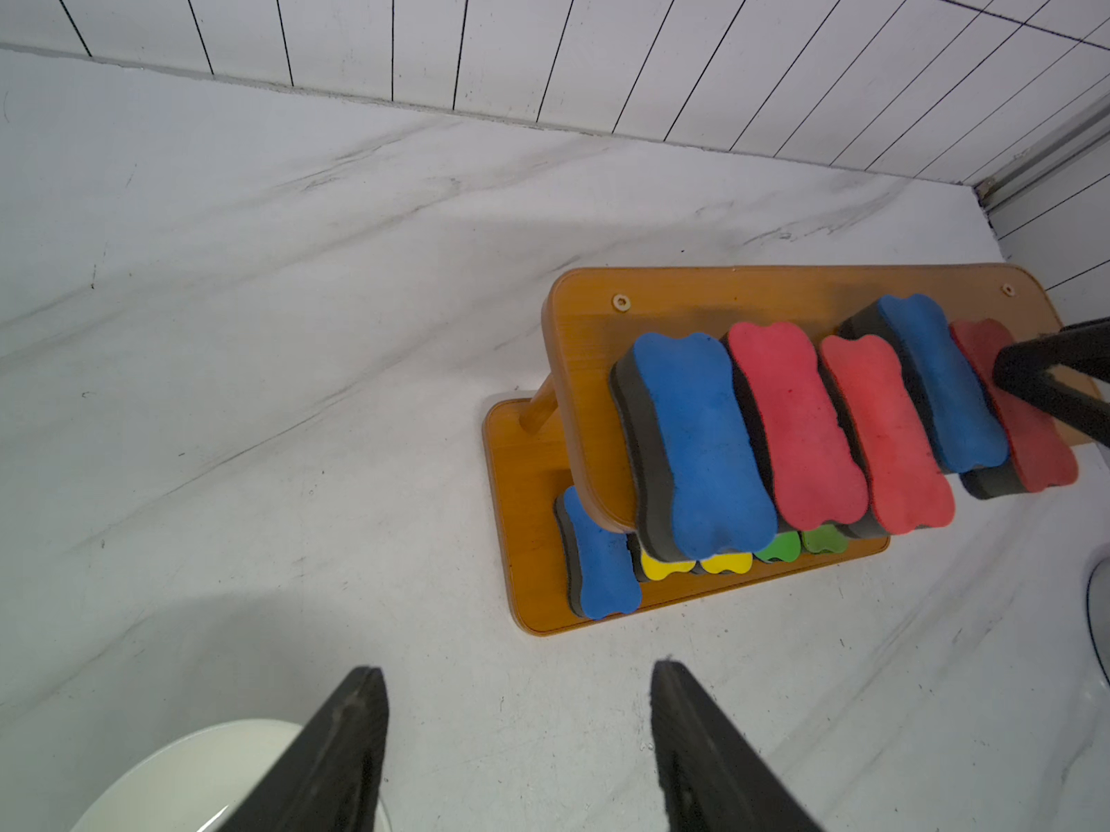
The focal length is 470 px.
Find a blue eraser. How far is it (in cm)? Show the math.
Pixel: (706, 507)
Edges: (674, 339), (712, 556)
Apparent span = √((712 - 674)² + (556 - 339)²) = 220 px
True span ≈ 6.7 cm
Depth = focal length · true span / apparent span = 470 · 6.7 / 220 = 14.3 cm
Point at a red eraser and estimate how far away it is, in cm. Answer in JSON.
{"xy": [909, 487], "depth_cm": 16.3}
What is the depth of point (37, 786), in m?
0.204
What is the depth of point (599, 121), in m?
0.429
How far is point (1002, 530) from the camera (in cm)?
39.3
